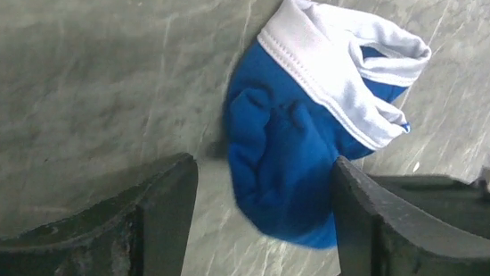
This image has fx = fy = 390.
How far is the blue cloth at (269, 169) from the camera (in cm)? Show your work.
Actual size: about 5.1 cm
Endpoints: (237, 204), (326, 110)
Size in the image = sqrt((326 - 237)^2 + (204 - 110)^2) = 129 px
Depth = focal length * actual size / size in the image = 390 * 5.1 / 129 = 15.4 cm
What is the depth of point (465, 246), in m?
0.06
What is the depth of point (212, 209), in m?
0.17
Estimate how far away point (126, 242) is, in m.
0.08
